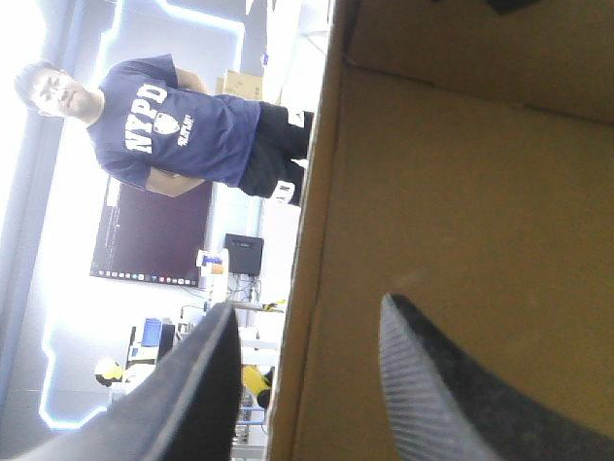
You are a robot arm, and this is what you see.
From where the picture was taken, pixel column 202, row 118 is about 75.9 inches away.
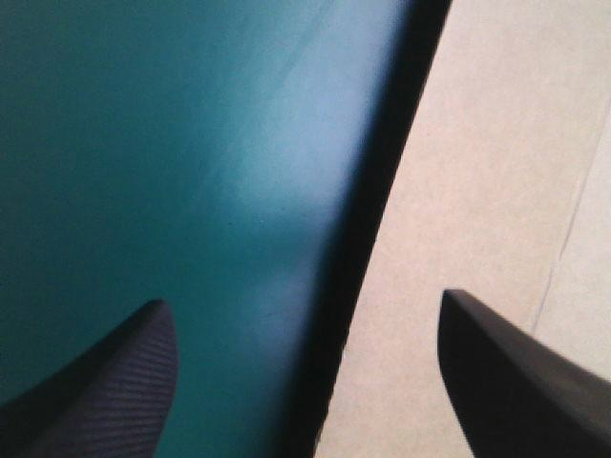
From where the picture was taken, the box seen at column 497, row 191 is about 8.4 inches away.
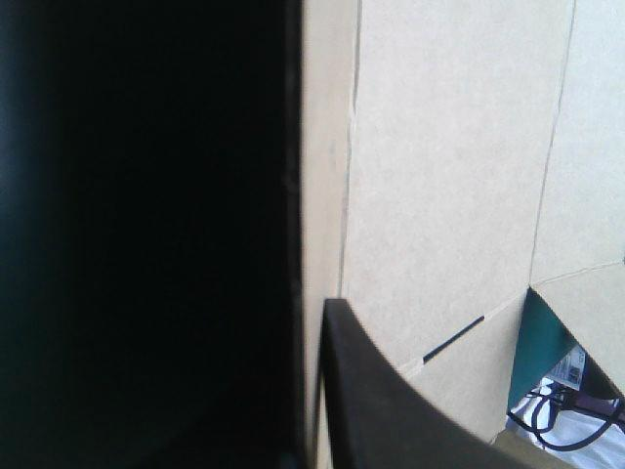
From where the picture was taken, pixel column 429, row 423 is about 2.7 inches away.
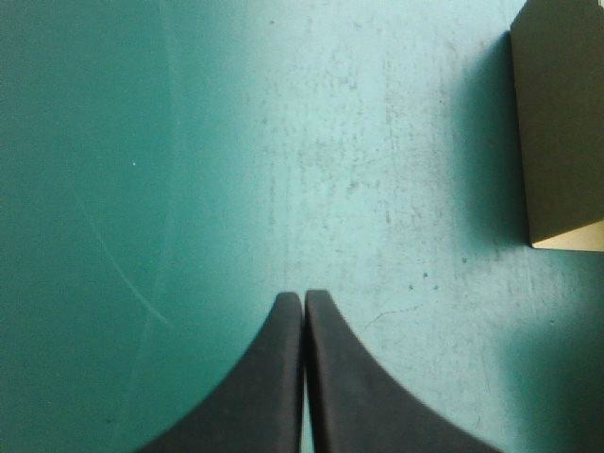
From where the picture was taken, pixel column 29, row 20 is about 13.2 inches away.
